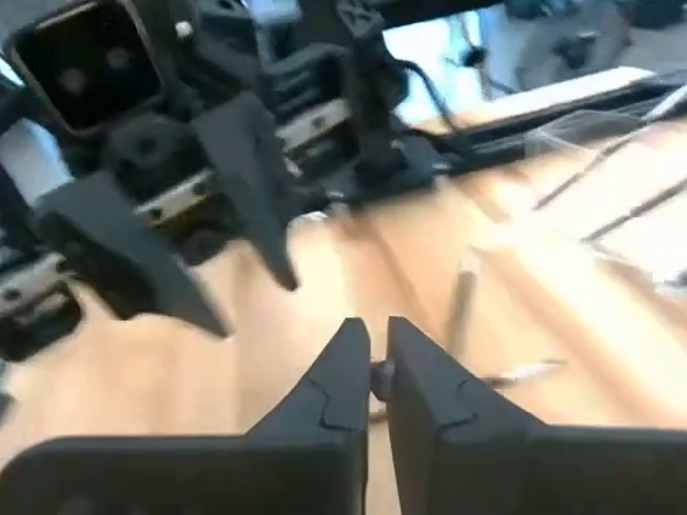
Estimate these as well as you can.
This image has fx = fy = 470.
(1) Please tell me the depth of the spot at (304, 106) as seen from the camera. Use centimetres.
Solution: 21.6 cm
(2) Would you say the spot at (511, 341) or the spot at (465, 203) is farther from the camera?
Solution: the spot at (465, 203)
(3) From this vantage point, how far off is the spot at (537, 299) (centimetres)?
Solution: 32.8 cm
(4) Report the point-to-point distance between the spot at (534, 79) and the spot at (199, 65). Use centimetres.
Solution: 263.8 cm
(5) How far would I have to move to get from the spot at (465, 203) to the spot at (511, 341) in a straight line (centimetres)?
Solution: 17.8 cm
